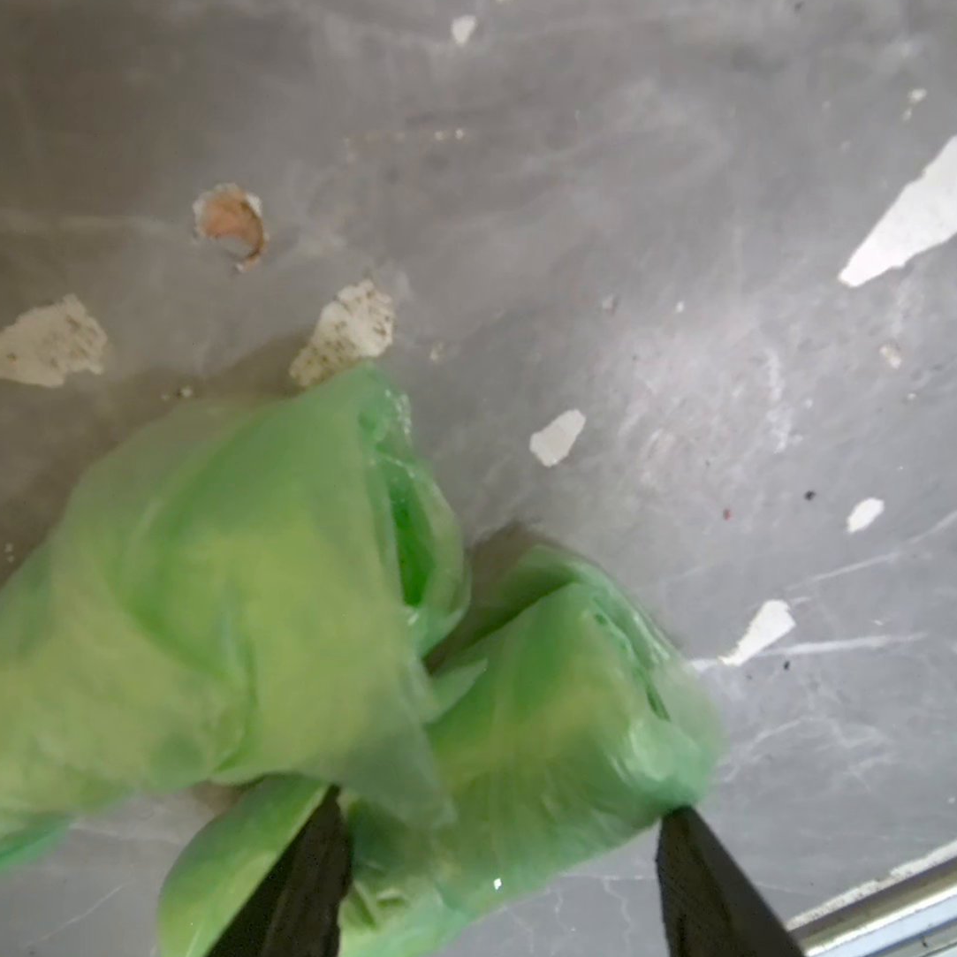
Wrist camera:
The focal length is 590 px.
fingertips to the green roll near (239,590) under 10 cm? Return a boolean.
True
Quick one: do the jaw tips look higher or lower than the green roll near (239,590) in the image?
Lower
